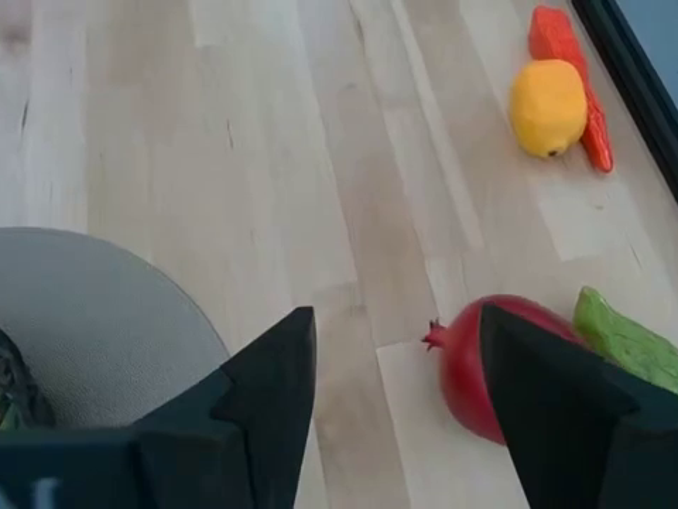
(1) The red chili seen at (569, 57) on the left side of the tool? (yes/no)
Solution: no
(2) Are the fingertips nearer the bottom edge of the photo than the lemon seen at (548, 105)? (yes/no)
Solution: Yes.
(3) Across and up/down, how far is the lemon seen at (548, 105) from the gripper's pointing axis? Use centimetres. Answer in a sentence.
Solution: It's 12.5 centimetres right and 4.0 centimetres up in the gripper's frame.
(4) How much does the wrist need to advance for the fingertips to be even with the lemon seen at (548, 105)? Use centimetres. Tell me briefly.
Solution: Approximately 24.1 centimetres.
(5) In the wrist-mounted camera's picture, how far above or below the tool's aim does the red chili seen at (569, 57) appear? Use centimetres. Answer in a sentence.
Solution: Move 7.4 centimetres up.
